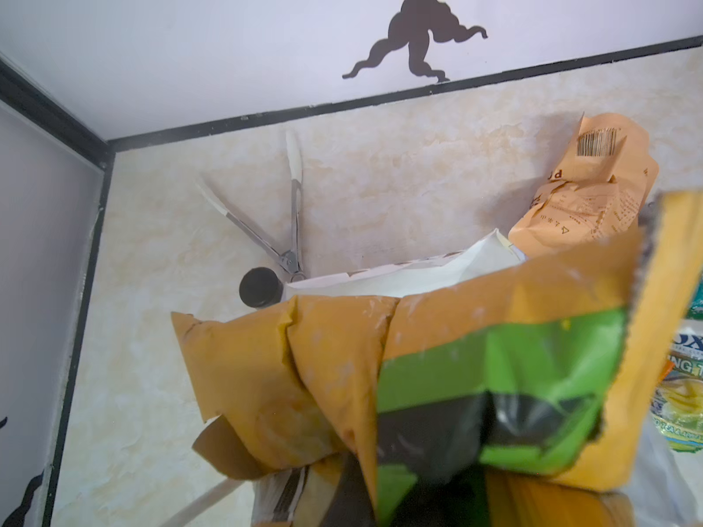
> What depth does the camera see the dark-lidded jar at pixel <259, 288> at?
31.9 cm
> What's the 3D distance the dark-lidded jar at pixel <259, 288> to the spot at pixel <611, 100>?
62.2 cm
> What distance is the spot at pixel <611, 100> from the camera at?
45.0 cm
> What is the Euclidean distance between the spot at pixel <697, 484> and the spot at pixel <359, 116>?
62.6 cm
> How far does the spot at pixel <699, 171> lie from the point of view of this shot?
39.3 cm
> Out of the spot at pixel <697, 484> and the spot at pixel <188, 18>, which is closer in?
the spot at pixel <697, 484>
